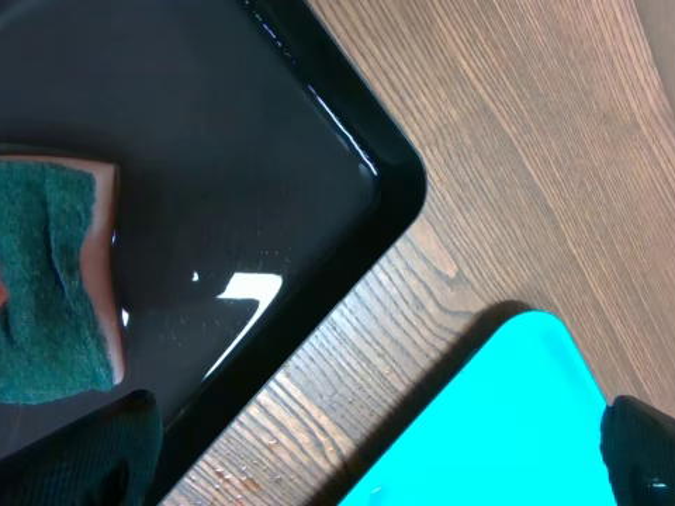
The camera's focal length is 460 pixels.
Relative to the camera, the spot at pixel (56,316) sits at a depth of 0.181 meters.
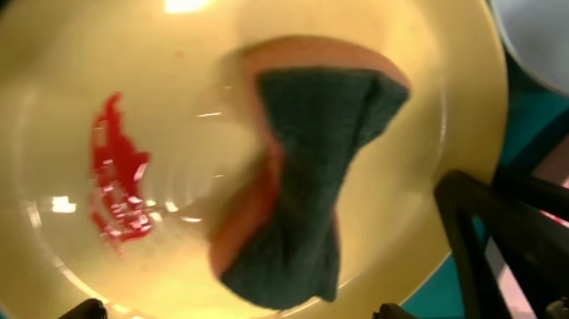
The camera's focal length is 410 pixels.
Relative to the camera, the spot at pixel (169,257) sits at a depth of 0.158 meters.
